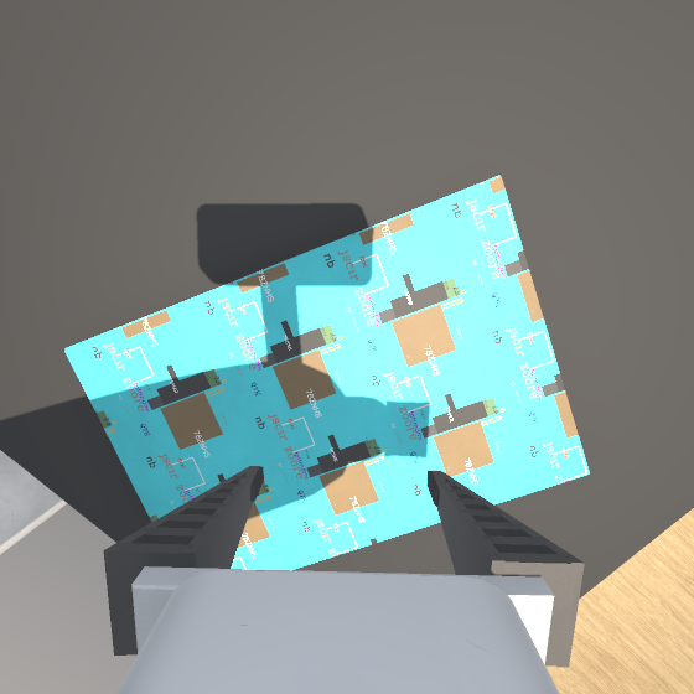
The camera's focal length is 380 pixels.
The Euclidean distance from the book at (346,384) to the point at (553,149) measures 15.6 cm.
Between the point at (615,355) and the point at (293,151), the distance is 20.1 cm.
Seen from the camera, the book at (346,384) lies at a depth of 19.5 cm.
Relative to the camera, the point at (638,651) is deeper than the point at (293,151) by 79.1 cm.
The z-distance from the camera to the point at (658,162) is 18.7 cm.
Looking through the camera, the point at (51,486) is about 22.6 cm away.
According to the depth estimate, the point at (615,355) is 20.4 cm from the camera.
